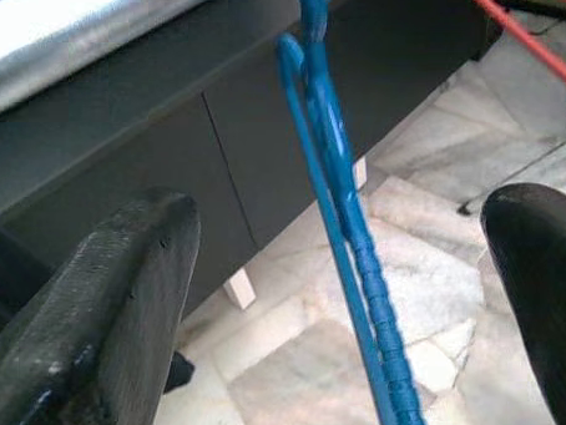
From the viewpoint of this photo, the spot at x=426, y=153 is 1.233 metres away.
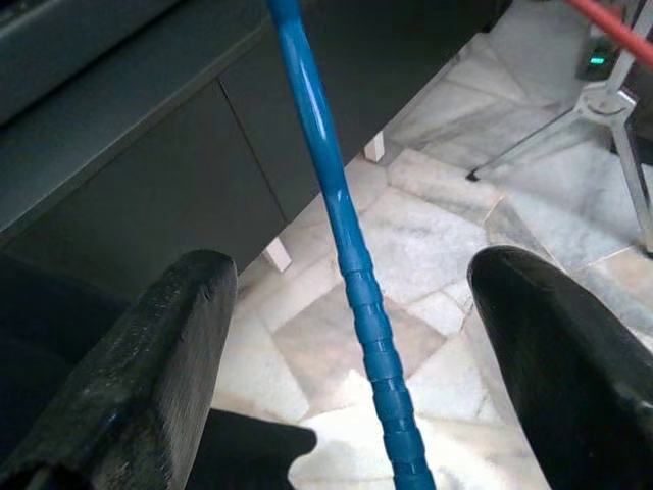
From the viewpoint of this photo, the spot at x=117, y=156 is 0.466 metres away.
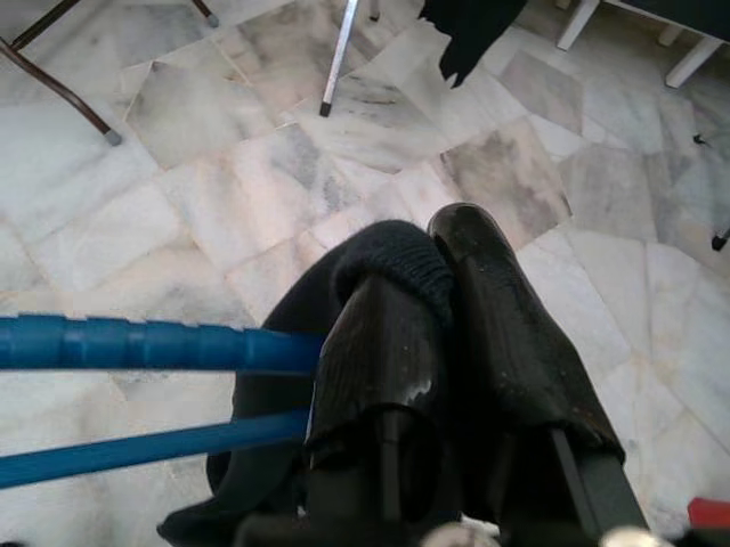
From the viewpoint of this photo, the spot at x=170, y=56 is 1.080 metres away.
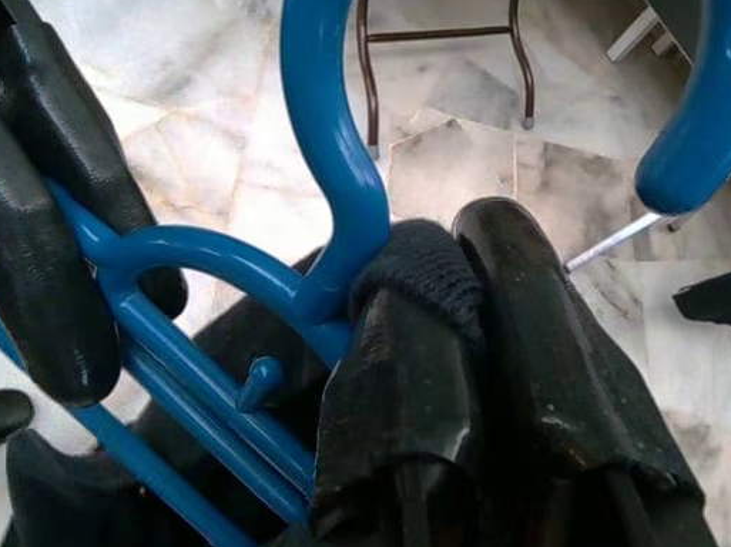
From the viewpoint of this photo, the spot at x=727, y=165 is 0.074 metres away.
